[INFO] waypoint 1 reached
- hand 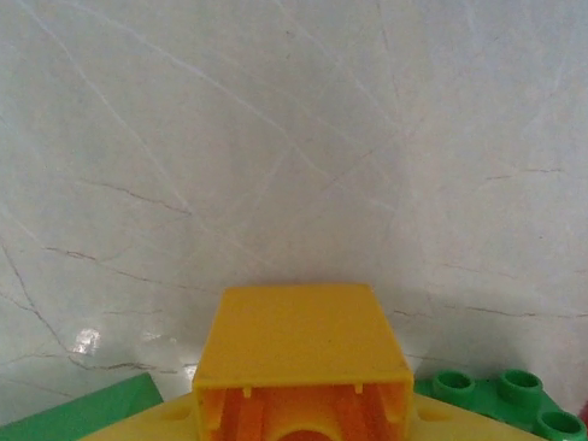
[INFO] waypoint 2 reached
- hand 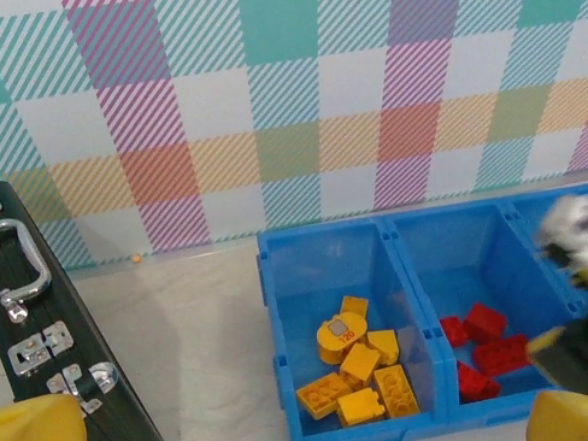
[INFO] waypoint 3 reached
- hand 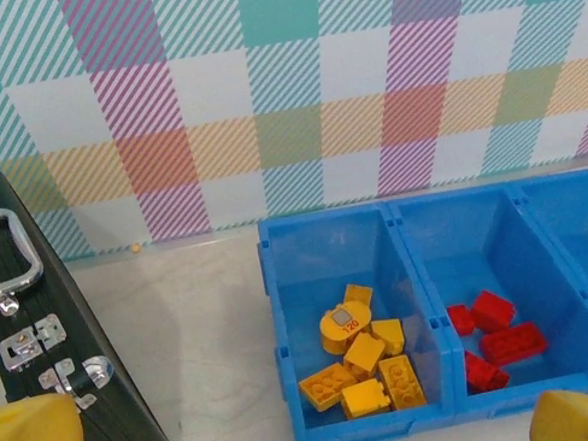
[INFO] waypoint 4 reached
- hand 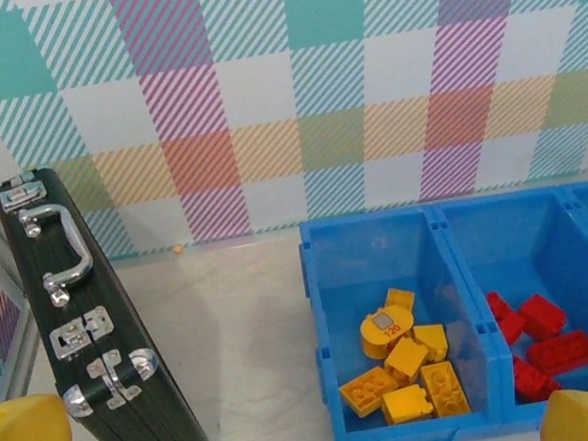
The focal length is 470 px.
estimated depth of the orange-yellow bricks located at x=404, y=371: 0.480 metres
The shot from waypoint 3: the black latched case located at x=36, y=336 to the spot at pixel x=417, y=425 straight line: 0.335 metres
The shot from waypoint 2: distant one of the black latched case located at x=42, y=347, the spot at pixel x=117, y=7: the spot at pixel x=117, y=7
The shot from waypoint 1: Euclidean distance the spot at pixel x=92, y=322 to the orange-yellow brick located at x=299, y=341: 0.054 metres
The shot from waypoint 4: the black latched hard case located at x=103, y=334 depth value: 0.331 metres
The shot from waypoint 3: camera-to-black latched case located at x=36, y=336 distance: 0.328 metres
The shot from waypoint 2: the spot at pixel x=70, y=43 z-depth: 0.506 metres
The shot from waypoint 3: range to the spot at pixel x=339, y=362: 0.532 metres
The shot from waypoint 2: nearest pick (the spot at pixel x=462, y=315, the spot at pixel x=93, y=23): the spot at pixel x=93, y=23
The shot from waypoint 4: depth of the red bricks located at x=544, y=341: 0.501 metres
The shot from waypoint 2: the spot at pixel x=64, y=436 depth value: 0.085 metres
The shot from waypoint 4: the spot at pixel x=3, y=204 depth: 0.444 metres
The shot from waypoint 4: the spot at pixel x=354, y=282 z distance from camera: 0.598 metres
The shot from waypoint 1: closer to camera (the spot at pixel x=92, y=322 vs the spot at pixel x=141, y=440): the spot at pixel x=141, y=440
